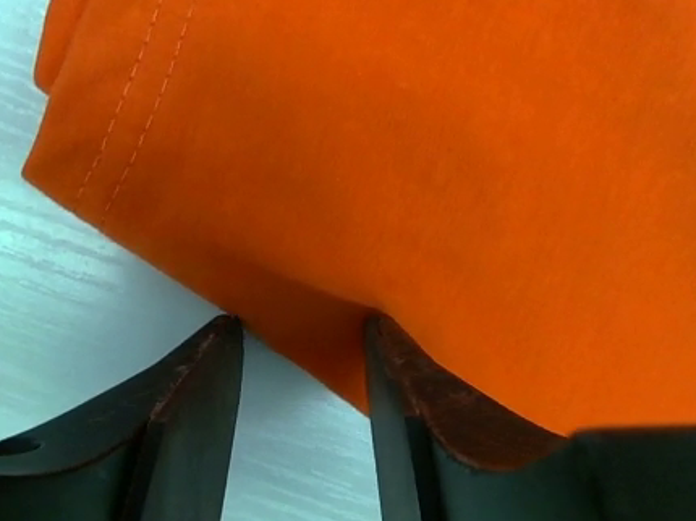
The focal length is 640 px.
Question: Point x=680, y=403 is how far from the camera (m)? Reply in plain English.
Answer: Maybe 0.175 meters.

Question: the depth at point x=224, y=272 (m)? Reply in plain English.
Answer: Approximately 0.143 meters.

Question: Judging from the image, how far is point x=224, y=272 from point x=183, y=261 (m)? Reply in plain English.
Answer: Straight line: 0.009 meters.

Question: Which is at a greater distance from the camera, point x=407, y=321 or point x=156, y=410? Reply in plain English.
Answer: Point x=407, y=321 sits farther back.

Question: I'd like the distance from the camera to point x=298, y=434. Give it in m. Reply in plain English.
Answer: It's 0.159 meters away.

